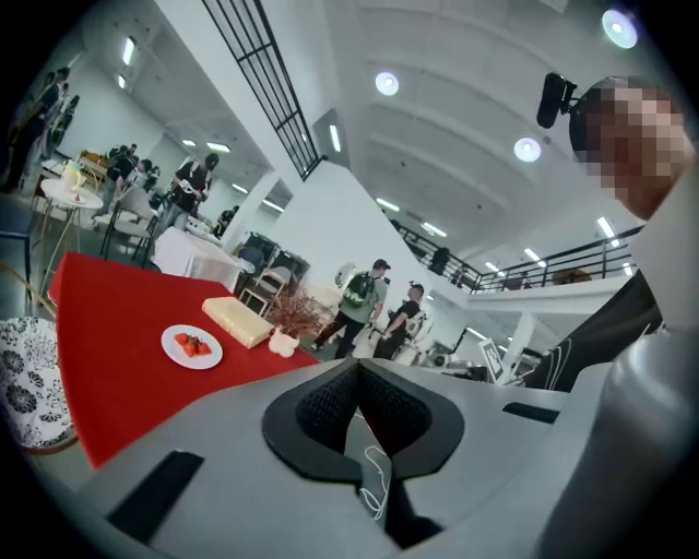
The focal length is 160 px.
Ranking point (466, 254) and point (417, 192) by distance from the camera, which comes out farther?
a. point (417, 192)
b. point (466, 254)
b

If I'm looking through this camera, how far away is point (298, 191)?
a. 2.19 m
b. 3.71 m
b

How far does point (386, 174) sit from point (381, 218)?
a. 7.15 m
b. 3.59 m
b

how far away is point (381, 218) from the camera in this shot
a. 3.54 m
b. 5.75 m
a

